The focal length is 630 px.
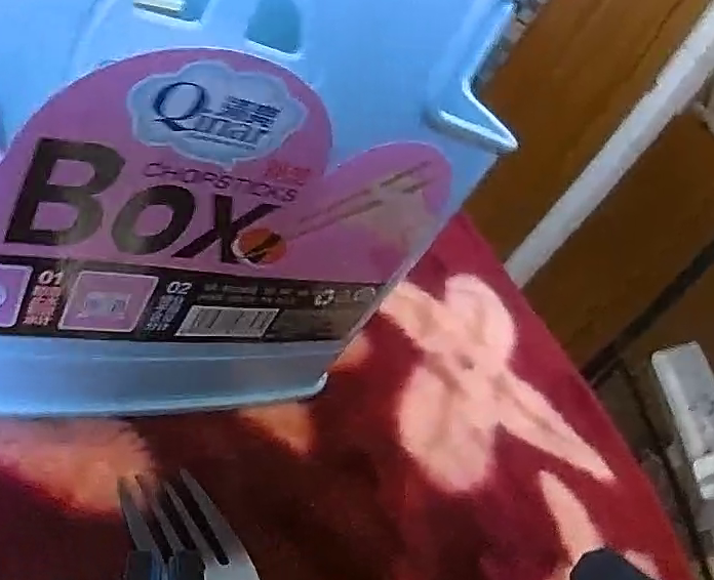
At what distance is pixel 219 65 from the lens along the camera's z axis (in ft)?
0.33

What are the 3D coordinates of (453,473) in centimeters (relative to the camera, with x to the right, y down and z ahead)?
(3.6, 6.2, 21.4)

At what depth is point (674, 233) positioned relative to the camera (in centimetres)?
120.9

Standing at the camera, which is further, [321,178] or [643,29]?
[643,29]

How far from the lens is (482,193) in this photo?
5.304 ft

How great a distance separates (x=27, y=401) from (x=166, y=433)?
3.8 centimetres

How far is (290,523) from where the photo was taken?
0.16 meters

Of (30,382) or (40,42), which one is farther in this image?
(30,382)

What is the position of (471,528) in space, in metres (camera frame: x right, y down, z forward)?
(0.041, 0.075, 0.198)

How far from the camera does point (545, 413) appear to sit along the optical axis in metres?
0.29

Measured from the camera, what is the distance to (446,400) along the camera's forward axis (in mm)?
248

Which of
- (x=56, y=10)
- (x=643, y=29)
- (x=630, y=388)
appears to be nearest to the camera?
(x=56, y=10)

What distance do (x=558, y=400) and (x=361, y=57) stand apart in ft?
0.80

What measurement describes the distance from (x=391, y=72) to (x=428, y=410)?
0.477 feet

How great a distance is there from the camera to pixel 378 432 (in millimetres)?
207

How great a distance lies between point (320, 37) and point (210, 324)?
76 mm

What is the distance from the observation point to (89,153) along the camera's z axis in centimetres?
10.0

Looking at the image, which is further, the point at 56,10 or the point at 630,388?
the point at 630,388

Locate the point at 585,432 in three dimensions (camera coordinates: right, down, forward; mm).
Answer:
(120, 66, 307)

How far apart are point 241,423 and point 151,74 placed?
109mm

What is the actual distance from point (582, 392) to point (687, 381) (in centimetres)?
23.2

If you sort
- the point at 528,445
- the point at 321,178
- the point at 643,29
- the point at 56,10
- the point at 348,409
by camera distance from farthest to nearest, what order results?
the point at 643,29 → the point at 528,445 → the point at 348,409 → the point at 321,178 → the point at 56,10

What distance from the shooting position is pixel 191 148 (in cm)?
10.9
